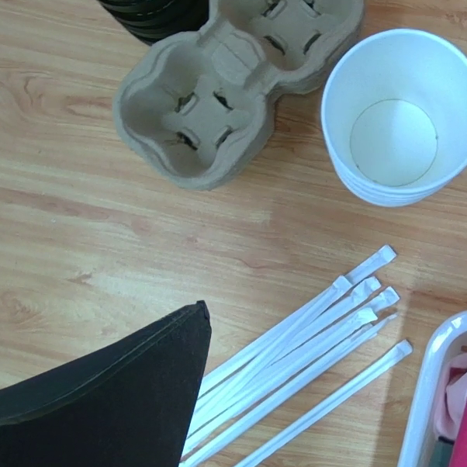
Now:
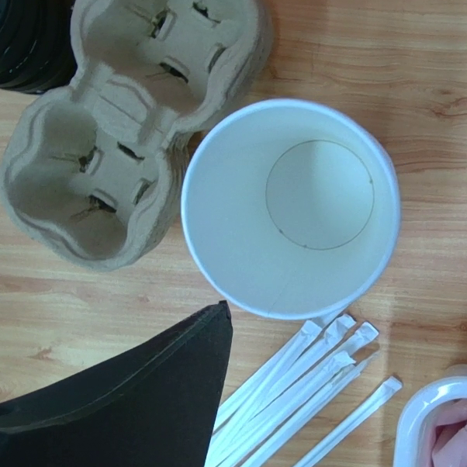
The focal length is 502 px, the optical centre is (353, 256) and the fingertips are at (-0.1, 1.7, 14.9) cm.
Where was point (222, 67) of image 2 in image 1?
[322, 42]
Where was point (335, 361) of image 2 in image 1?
[357, 317]
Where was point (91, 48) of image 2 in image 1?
[223, 7]
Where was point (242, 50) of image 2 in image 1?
[342, 32]
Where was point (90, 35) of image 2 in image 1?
out of view
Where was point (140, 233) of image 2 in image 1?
[228, 159]
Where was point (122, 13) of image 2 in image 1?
out of view
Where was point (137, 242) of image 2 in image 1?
[223, 166]
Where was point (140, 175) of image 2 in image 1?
[226, 122]
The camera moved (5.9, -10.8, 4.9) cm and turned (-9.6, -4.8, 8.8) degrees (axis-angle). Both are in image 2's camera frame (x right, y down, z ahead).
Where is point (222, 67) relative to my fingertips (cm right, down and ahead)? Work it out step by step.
In image 1: (322, 42)
Lens distortion: small
Corrected for the turn = (322, 42) rotated by (9.6, 4.8, -8.8) degrees = (321, -60)
Shift in y = -60 − 67 = -127 px
Pixels from centre = -60 − 256 = -316 px
Depth = (focal length × move down − pixels from centre × move ahead) ÷ shift = (502 × (-10.8) − (-316) × 4.9) ÷ (-127) = (-5421.6 − (-1548.4)) ÷ (-127) = -3873.2 ÷ (-127) = 30.5 cm
Right of the camera = (x − centre x) × depth ÷ focal length = (222 − 353) × 30.5 ÷ 502 = -8.0 cm
Down from the camera = (y − centre y) × depth ÷ focal length = (67 − 256) × 30.5 ÷ 502 = -11.5 cm
From the fingertips = (right, down, depth) − fingertips = (-8.0, -11.5, 30.5) − (-0.1, 1.7, 14.9) = (-7.9, -13.2, 15.6) cm
Would closing now pinch that exact spot? no
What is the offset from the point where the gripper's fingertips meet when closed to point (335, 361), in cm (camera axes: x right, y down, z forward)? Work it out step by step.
In image 1: (357, 317)
Lens distortion: small
Corrected for the turn = (357, 317) rotated by (9.6, 4.8, -8.8) degrees = (402, 228)
Shift in y = 228 − 361 = -133 px
Pixels from centre = 228 − 256 = -28 px
Depth = (focal length × move down − pixels from centre × move ahead) ÷ shift = (502 × (-10.8) − (-28) × 4.9) ÷ (-133) = (-5421.6 − (-137.2)) ÷ (-133) = -5284.4 ÷ (-133) = 39.7 cm
Right of the camera = (x − centre x) × depth ÷ focal length = (335 − 353) × 39.7 ÷ 502 = -1.4 cm
Down from the camera = (y − centre y) × depth ÷ focal length = (361 − 256) × 39.7 ÷ 502 = 8.3 cm
From the fingertips = (right, down, depth) − fingertips = (-1.4, 8.3, 39.7) − (-0.1, 1.7, 14.9) = (-1.3, 6.6, 24.8) cm
Would closing now pinch that exact spot? no
